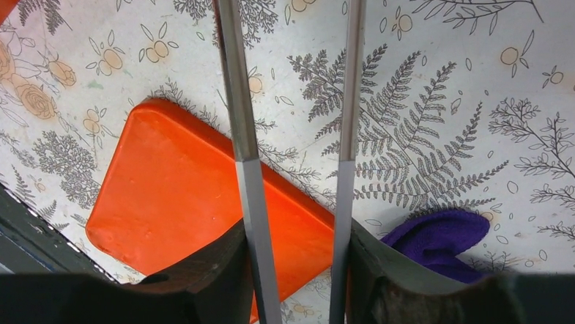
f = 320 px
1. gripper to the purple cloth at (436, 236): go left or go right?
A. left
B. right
B
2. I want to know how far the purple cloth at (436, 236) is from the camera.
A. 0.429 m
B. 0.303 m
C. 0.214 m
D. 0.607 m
C
